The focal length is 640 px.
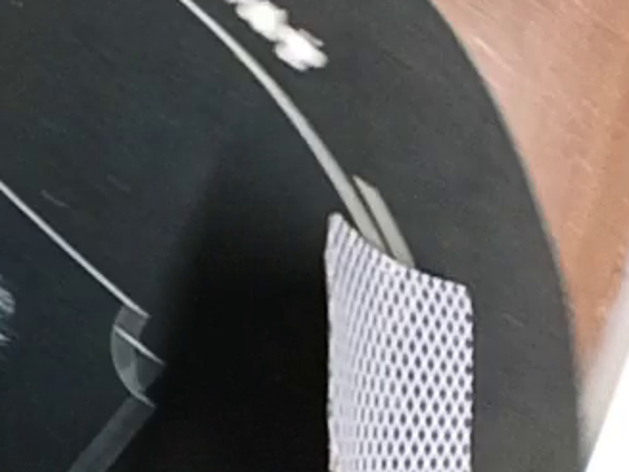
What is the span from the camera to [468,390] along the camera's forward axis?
0.491 feet

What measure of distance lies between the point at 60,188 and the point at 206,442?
0.209 feet

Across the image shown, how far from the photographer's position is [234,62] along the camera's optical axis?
14.2 centimetres

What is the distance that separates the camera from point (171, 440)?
135mm

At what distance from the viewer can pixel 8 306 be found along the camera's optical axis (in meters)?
0.124

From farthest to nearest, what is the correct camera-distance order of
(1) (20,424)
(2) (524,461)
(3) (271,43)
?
(2) (524,461), (3) (271,43), (1) (20,424)

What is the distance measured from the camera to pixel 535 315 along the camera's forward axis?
0.555 feet

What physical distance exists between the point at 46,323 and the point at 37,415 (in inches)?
0.79

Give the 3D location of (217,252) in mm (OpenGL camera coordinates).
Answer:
(-21, -3, -140)

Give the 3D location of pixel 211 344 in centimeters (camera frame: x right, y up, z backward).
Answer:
(-2.3, -2.4, -13.9)

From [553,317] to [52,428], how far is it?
0.133m

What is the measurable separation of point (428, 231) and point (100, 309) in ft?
0.262

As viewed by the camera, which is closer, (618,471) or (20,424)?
(20,424)

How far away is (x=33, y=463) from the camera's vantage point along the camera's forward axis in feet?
0.407

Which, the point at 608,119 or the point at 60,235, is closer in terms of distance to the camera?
the point at 60,235

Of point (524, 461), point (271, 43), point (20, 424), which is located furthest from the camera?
point (524, 461)

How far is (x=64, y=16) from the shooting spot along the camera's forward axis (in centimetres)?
12.9

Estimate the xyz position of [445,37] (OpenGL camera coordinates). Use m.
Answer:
(0.034, 0.052, -0.161)

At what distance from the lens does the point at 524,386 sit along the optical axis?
0.550ft

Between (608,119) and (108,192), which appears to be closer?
(108,192)

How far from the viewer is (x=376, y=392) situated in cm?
13.3

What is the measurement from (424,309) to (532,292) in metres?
0.041

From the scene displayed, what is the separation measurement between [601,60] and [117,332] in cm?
16.0
